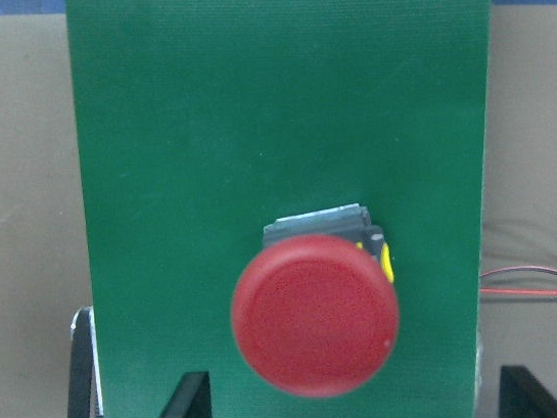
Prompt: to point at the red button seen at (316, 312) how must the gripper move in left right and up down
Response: 1.2 cm to the left, 2.9 cm up

